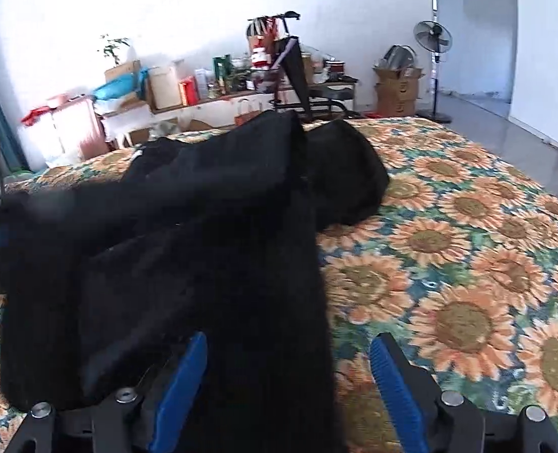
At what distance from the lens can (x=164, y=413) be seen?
6.4 cm

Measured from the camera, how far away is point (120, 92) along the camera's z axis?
74.85 inches

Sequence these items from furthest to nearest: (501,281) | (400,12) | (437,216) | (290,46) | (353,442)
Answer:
1. (400,12)
2. (290,46)
3. (437,216)
4. (501,281)
5. (353,442)

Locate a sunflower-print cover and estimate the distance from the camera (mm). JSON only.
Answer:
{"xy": [475, 303], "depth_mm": 189}

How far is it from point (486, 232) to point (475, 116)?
11.411 ft

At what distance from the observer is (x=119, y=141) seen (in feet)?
6.765

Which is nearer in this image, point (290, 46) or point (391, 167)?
point (391, 167)

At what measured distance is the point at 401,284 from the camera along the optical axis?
212mm

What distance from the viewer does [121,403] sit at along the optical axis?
0.063m

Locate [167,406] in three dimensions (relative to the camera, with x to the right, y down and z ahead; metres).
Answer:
(-0.030, 0.047, 0.067)

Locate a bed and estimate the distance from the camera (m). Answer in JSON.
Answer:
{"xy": [509, 253], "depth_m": 0.230}

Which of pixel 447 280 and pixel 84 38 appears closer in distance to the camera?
pixel 447 280

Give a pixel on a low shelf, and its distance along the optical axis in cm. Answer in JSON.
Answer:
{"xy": [232, 95], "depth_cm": 216.7}

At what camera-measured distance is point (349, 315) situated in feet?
0.640

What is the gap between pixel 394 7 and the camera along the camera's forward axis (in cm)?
229.3

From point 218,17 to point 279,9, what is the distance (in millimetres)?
516

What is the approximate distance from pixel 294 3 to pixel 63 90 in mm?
2117

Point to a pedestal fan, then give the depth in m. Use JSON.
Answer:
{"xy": [432, 38], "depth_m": 2.387}

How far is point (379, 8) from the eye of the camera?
2283mm

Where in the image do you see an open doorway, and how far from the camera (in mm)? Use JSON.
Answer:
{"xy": [469, 26], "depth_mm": 2620}

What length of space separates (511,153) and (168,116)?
2.818 m

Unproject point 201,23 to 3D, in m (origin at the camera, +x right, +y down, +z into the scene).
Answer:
(-0.637, -1.687, 2.094)
